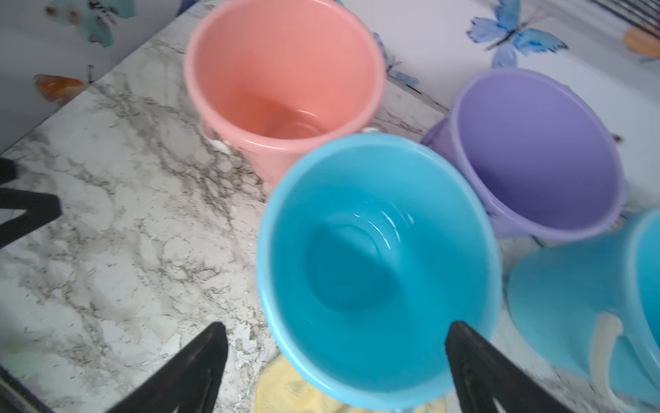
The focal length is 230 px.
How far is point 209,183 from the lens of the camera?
391 millimetres

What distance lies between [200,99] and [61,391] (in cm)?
38.7

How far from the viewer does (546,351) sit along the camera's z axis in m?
0.338

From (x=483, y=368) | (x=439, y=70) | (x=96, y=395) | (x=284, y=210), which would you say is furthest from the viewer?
(x=439, y=70)

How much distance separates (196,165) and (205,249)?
0.139 m

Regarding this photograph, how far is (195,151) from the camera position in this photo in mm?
405

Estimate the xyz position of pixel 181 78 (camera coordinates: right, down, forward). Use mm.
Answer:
(-290, -229, 446)

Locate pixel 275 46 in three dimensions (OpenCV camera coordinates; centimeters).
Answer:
(-7.5, -20.0, 31.1)

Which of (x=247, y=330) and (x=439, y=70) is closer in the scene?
(x=247, y=330)

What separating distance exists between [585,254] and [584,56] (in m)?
0.278

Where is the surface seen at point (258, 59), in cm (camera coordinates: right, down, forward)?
(-9.9, -18.6, 31.5)

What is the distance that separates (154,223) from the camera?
0.362 meters

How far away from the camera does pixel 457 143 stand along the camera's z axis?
0.794 ft

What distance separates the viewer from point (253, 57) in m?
0.310

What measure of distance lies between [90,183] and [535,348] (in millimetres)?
744

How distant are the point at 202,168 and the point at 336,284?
11.35 inches

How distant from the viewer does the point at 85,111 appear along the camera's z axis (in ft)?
1.324

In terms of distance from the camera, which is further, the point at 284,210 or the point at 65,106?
the point at 65,106

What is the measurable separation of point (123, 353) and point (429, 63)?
678mm

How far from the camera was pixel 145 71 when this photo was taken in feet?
1.446

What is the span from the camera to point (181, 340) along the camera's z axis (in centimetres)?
32.1

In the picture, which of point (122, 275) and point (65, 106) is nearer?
point (122, 275)

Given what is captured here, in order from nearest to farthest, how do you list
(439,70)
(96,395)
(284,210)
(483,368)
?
(483,368) < (284,210) < (96,395) < (439,70)
